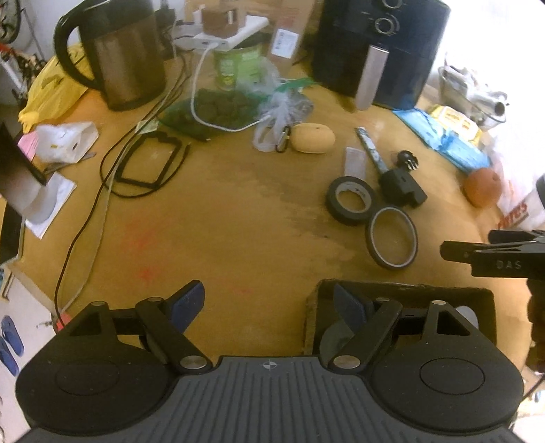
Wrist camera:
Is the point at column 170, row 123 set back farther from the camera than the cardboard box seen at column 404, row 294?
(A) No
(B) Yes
B
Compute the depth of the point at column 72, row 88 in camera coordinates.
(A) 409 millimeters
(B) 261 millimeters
A
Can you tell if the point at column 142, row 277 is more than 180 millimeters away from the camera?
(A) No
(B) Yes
B
